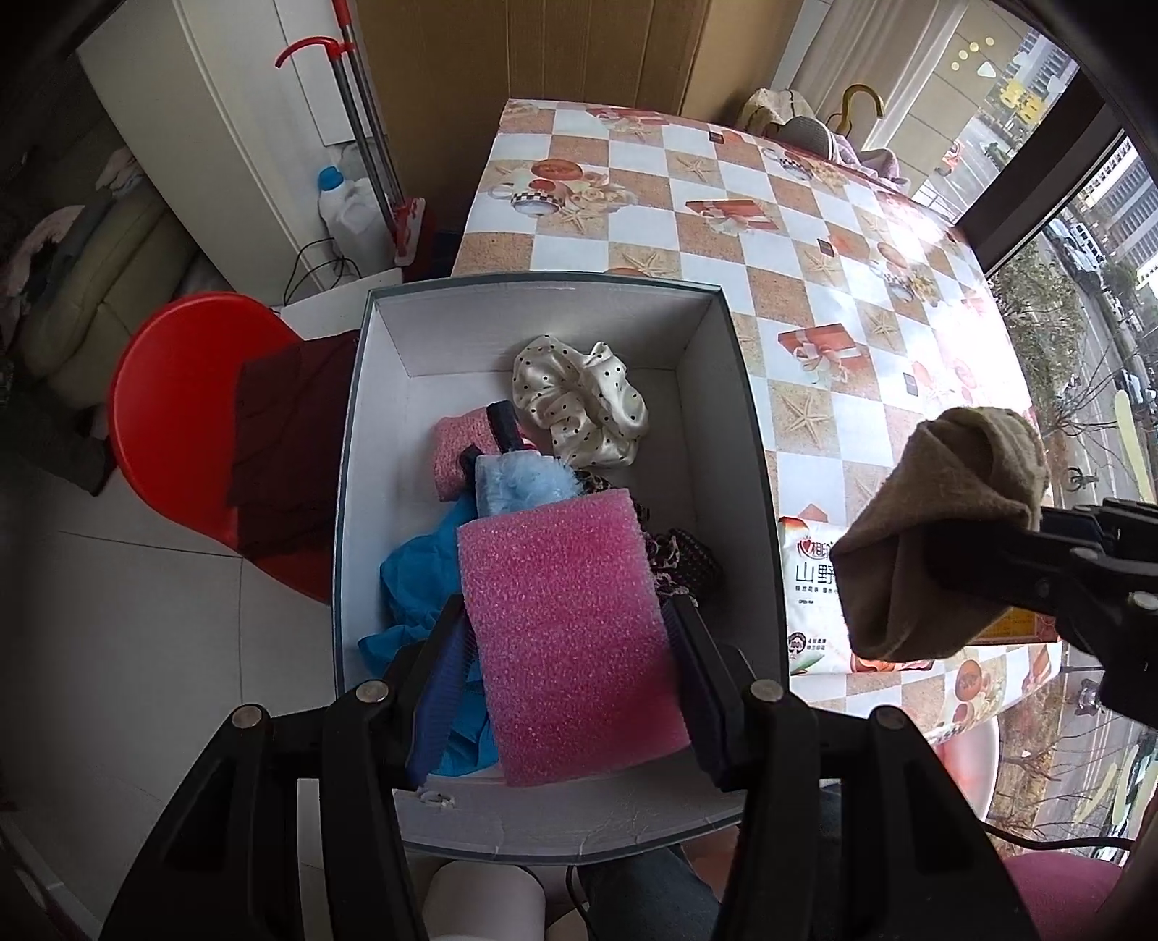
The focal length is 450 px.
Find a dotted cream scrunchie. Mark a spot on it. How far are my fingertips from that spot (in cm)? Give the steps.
Where the fingertips would meet: pixel (567, 609), depth: about 13.1 cm
Dotted cream scrunchie: pixel (579, 402), depth: about 27.0 cm
Forward = object depth - fingertip depth = 27.0 - 13.1 = 13.9 cm
Right of the fingertips: about 0.7 cm
Down from the fingertips: about -9.1 cm
Distance = sqrt(forward^2 + right^2 + down^2) = sqrt(13.9^2 + 0.7^2 + (-9.1)^2) = 16.6 cm
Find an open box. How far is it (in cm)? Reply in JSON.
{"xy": [535, 305], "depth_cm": 24.4}
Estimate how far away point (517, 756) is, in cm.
8.9
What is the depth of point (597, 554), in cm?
10.9
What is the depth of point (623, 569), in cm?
10.8
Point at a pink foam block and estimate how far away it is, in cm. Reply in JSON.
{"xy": [568, 645], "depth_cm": 10.0}
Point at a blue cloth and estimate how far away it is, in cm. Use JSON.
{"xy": [420, 580], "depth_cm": 22.1}
